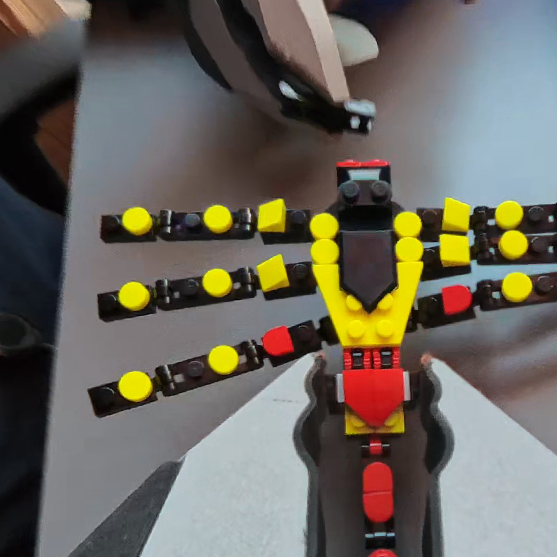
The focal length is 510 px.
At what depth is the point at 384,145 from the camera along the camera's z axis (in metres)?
0.236

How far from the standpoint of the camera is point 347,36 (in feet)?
0.750

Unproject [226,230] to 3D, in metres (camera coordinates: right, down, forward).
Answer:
(-0.013, -0.012, 0.168)

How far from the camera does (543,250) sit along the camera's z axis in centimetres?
14.7

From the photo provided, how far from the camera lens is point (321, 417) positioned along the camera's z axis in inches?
4.96

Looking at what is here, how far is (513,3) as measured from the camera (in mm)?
246

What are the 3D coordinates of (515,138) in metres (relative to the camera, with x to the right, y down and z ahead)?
(0.093, -0.052, 0.205)

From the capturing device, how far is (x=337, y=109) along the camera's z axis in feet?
0.565

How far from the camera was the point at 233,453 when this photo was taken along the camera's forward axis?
95mm

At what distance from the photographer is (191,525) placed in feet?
0.255

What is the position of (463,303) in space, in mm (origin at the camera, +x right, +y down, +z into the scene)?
(53, 7, 143)

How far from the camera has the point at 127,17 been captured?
1.324 feet
